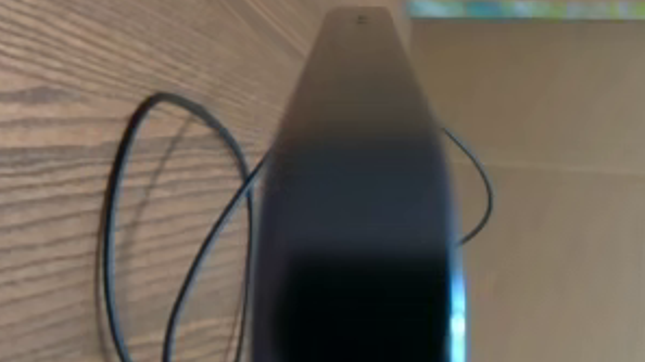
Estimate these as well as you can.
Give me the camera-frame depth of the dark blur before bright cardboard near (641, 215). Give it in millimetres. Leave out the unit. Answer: 950
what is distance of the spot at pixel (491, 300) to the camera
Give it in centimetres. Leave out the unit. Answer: 100.1
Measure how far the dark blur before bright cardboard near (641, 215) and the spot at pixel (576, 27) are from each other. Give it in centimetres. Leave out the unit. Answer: 28.1
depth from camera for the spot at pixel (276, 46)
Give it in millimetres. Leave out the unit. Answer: 551
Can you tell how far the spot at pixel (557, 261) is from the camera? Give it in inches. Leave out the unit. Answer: 38.5
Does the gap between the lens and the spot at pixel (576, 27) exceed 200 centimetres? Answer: No
